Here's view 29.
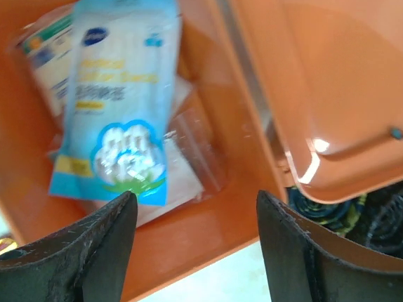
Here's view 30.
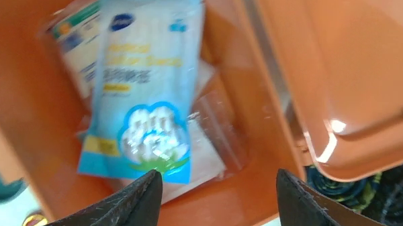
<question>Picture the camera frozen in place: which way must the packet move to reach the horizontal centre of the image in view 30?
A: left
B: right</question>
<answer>B</answer>
